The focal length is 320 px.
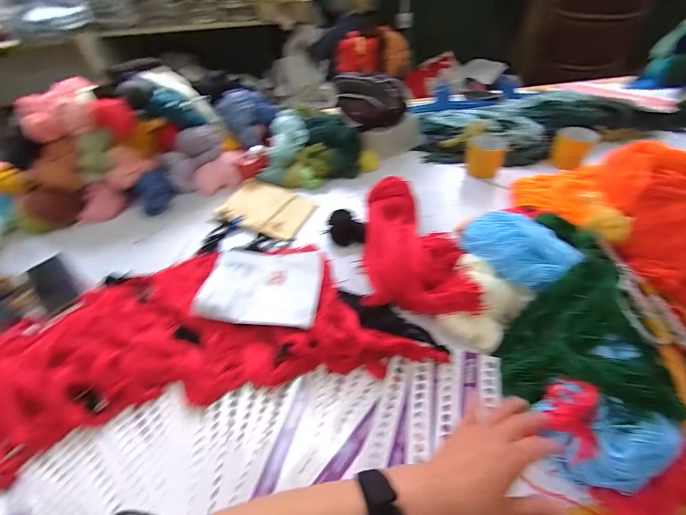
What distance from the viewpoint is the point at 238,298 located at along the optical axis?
1.844 feet

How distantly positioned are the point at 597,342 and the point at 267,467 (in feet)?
1.529

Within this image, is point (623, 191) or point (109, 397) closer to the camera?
point (109, 397)

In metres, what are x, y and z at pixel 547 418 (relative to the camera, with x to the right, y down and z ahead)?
(0.264, 0.208, 0.412)

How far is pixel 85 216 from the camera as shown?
801 millimetres

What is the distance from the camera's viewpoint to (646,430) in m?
0.358

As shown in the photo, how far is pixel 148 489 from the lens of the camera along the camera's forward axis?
0.407 m

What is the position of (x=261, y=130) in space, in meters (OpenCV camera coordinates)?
(-0.238, -0.369, 0.925)

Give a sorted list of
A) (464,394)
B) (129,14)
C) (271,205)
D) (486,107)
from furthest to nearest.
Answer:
(129,14) > (486,107) > (271,205) > (464,394)

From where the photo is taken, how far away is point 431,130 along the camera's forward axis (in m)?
0.985

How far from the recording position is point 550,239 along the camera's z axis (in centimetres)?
51.7

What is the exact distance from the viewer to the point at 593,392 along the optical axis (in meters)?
0.393

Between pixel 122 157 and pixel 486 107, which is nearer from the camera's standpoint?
pixel 122 157

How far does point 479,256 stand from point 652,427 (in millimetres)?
291

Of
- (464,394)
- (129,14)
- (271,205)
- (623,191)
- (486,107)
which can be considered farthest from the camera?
(129,14)

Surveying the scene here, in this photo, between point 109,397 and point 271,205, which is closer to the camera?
point 109,397

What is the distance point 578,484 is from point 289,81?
100.57 inches

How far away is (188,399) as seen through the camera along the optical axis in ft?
1.556

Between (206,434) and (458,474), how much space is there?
0.345 metres

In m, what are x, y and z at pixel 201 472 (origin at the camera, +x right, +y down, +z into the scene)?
(-0.184, 0.279, 0.414)

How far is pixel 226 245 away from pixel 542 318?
0.625m

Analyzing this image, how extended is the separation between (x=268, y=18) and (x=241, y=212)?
180.9 centimetres

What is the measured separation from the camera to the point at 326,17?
2147mm
